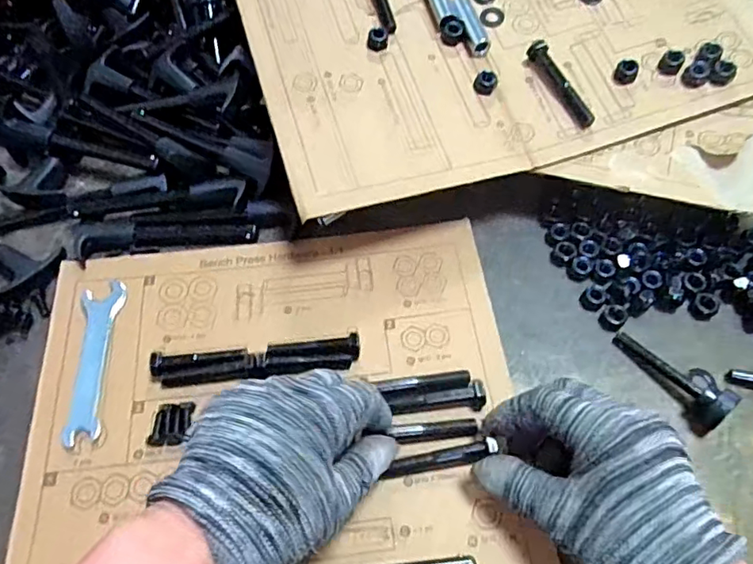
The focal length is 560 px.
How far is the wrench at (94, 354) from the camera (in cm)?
36.0
